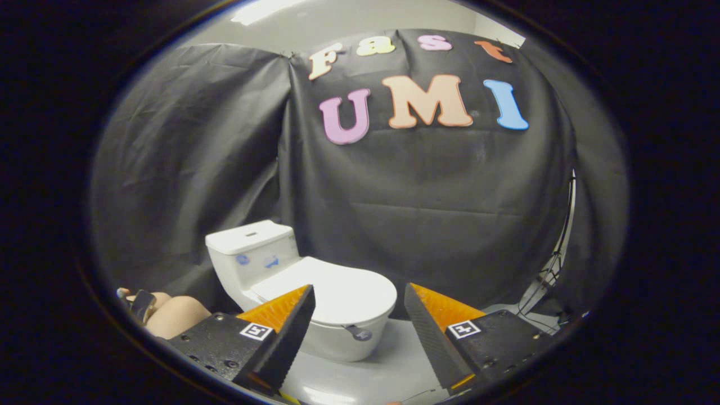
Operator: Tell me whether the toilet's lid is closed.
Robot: Yes, it's closed.
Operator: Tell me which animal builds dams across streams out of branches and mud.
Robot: The beaver
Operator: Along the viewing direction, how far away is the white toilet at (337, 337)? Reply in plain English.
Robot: About 32.6 cm from the camera.
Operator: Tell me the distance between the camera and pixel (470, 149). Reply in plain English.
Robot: It's 53.3 cm away.
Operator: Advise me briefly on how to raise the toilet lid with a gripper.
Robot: Grip the front edge and lift gently.
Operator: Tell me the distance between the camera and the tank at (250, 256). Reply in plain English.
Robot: Somewhere near 48.6 cm.
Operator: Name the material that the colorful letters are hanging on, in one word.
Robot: Fabric
